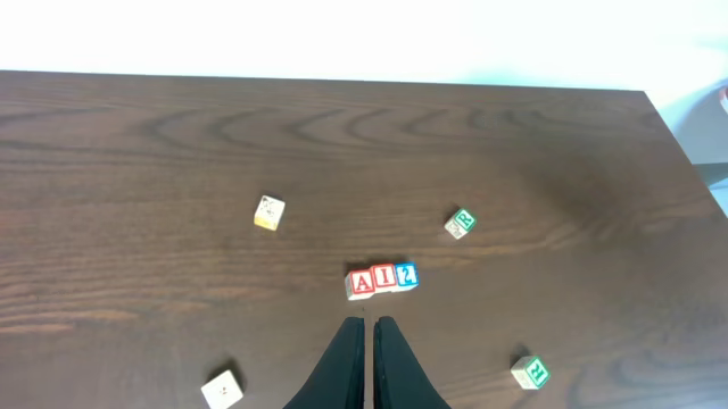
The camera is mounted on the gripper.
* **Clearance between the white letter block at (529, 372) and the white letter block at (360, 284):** 215 millimeters
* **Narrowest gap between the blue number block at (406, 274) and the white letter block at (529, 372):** 170 millimeters
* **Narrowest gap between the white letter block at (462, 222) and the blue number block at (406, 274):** 97 millimeters
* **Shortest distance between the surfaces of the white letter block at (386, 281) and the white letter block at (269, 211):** 131 millimeters
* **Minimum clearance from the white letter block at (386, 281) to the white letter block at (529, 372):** 190 millimeters
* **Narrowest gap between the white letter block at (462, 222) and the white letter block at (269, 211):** 240 millimeters
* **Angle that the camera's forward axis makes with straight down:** 30°
